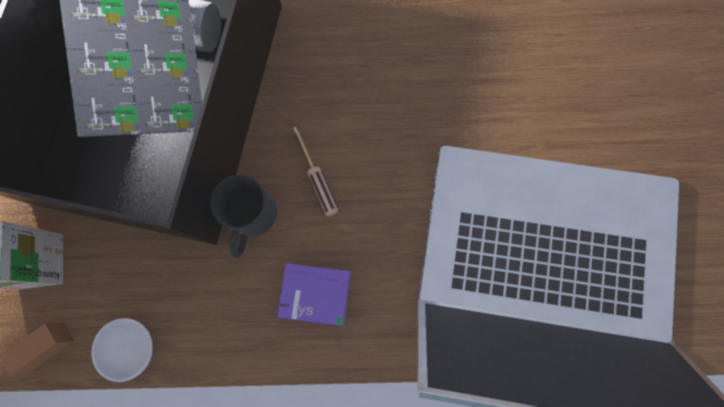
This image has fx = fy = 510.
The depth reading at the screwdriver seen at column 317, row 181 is 746 mm.
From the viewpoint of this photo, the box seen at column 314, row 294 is 707 mm away.
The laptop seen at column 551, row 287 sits 711 mm from the camera.
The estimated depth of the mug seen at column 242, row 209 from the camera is 760 mm.
